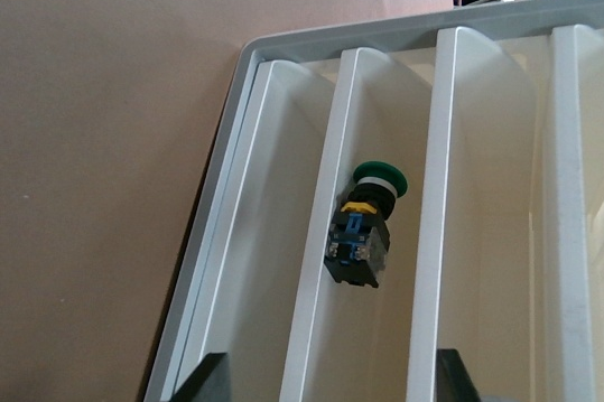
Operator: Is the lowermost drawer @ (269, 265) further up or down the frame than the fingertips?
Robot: up
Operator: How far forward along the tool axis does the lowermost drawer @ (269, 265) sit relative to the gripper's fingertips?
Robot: about 0.138 meters
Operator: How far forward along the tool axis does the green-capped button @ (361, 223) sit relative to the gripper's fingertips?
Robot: about 0.102 meters
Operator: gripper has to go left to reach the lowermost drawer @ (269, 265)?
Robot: yes
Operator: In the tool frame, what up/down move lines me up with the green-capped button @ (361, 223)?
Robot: up by 0.041 meters
